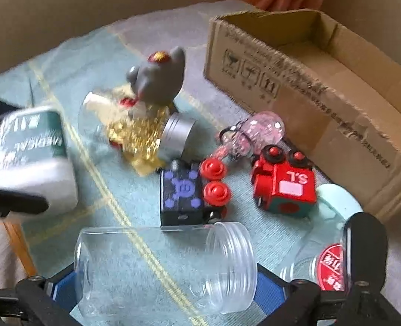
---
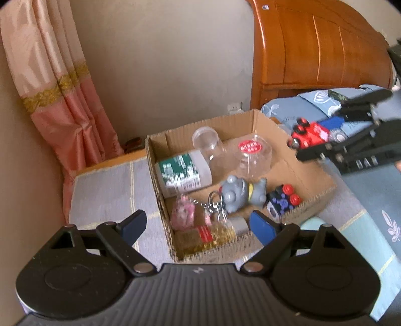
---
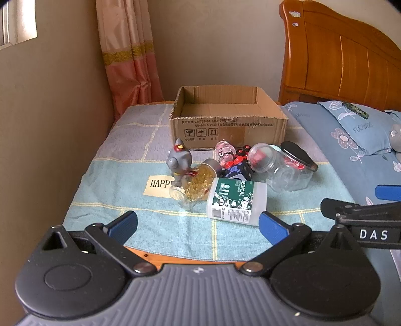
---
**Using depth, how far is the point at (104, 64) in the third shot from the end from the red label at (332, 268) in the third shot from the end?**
0.324 m

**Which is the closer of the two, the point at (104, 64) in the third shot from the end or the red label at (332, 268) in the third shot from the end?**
the red label at (332, 268) in the third shot from the end

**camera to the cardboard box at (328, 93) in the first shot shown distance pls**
0.207 m

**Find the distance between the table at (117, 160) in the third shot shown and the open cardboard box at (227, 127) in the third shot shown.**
0.246 m

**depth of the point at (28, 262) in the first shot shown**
0.162 m

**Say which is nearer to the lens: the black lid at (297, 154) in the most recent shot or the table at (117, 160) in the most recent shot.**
the black lid

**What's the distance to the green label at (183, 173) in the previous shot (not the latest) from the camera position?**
0.290 m

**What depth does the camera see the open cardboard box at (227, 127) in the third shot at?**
0.371 m

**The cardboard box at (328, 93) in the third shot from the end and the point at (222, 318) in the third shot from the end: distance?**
0.189 m

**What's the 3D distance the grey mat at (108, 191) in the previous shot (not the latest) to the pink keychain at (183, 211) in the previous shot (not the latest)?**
0.177 m

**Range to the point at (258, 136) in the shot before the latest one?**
0.344 m

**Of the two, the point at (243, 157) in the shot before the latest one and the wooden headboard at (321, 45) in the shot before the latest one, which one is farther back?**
the wooden headboard at (321, 45) in the shot before the latest one

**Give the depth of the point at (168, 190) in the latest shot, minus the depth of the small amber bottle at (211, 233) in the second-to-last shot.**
0.102 m

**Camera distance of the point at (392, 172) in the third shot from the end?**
0.188 m

